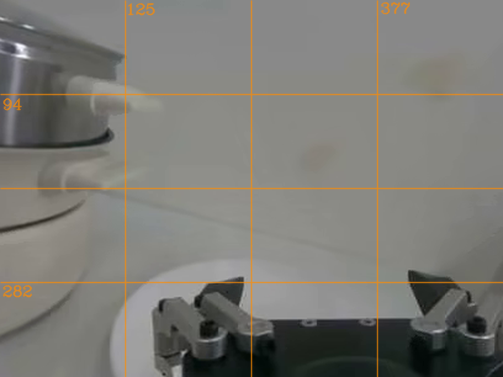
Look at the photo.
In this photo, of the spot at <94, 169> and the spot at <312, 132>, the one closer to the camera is the spot at <94, 169>.
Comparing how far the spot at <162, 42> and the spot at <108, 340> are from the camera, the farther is the spot at <162, 42>.
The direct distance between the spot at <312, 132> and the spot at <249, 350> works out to 21 in.
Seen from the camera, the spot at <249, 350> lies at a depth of 6 in.
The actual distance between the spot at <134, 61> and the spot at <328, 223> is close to 16 in.
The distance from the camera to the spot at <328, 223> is 26 in.
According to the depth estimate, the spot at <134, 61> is 26 in from the camera.
